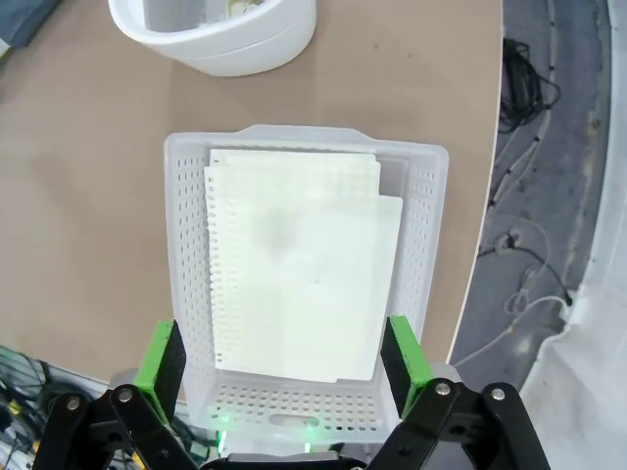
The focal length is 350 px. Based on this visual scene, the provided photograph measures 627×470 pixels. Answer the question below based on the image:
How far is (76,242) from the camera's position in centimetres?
35.1

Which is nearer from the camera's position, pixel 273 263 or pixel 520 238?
pixel 273 263

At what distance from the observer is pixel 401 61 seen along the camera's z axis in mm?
291

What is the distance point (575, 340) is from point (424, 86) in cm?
132.3

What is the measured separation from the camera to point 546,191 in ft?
3.78

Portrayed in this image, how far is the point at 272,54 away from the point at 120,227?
238 mm

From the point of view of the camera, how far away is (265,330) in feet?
1.20

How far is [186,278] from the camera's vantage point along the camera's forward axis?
0.976 ft

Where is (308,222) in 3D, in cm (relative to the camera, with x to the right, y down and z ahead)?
(-0.5, -1.9, 33.2)

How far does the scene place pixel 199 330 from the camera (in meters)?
0.33

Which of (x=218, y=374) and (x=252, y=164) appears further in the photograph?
(x=218, y=374)

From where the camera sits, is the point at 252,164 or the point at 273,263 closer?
the point at 252,164

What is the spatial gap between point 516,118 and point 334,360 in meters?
1.16

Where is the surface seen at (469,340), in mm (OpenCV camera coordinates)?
(639, 399, 1330)

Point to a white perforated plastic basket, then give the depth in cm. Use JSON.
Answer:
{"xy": [186, 246], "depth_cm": 29.3}

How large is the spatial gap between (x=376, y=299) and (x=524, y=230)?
1.13m

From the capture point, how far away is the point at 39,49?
0.937 ft

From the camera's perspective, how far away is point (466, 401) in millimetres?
91
